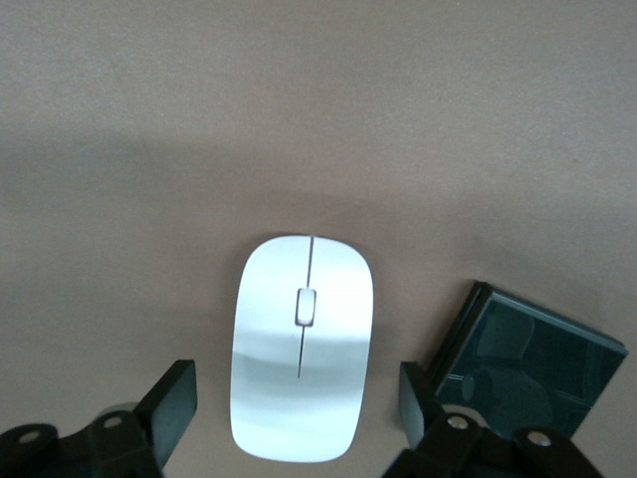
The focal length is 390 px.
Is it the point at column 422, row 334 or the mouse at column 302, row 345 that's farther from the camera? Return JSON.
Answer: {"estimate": "point at column 422, row 334"}
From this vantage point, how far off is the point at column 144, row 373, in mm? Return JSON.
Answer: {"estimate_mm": 183}
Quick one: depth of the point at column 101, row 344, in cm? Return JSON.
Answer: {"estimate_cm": 17.9}
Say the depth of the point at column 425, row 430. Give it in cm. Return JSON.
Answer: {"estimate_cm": 11.5}
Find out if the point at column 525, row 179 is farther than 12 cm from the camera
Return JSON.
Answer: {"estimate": true}
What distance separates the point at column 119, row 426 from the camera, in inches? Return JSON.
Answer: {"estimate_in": 4.2}
